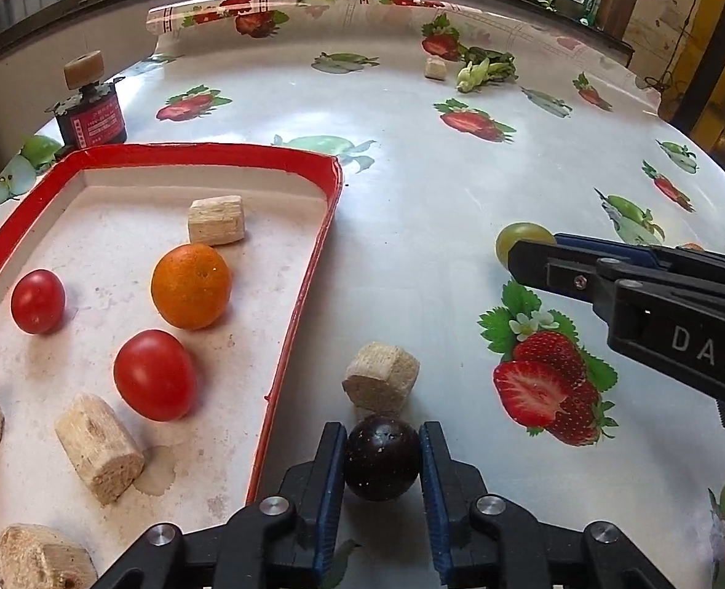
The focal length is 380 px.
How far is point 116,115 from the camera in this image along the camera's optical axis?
0.804ft

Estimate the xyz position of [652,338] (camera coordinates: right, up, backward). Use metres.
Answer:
(0.066, -0.008, -0.068)

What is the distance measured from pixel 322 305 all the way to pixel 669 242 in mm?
309

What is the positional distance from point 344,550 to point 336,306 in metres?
0.104

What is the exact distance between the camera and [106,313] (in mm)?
155

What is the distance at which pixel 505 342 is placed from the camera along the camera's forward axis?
16.9 centimetres

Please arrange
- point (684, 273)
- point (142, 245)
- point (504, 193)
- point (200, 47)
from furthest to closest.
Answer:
point (200, 47) → point (504, 193) → point (142, 245) → point (684, 273)

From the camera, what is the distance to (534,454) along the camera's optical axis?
13.5 centimetres

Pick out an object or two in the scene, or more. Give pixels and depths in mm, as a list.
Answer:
- red tray (301, 300): 136 mm
- dark plum (381, 457): 102 mm

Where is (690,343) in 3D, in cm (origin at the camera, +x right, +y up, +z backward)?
(7.0, -0.8, -5.8)

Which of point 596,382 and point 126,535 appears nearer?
point 126,535

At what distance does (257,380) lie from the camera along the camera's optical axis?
14.4 centimetres

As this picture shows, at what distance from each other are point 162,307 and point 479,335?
13.9 cm

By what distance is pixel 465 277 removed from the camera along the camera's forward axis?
0.628 ft

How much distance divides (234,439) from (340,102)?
29.7 cm

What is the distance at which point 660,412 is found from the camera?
0.150m

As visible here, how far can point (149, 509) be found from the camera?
10.6 cm

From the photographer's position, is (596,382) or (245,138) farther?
(245,138)
